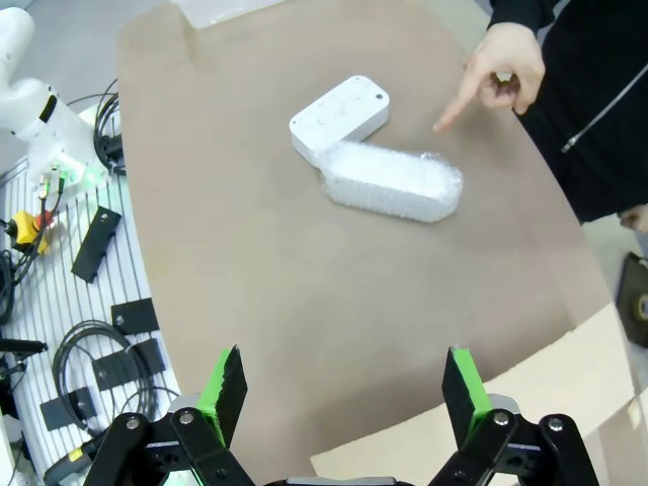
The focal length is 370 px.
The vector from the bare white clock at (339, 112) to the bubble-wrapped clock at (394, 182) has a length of 137 mm.
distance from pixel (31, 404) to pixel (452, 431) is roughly 814 mm
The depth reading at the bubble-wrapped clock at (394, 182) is 391 mm.
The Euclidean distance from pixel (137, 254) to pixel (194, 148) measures 256 mm.
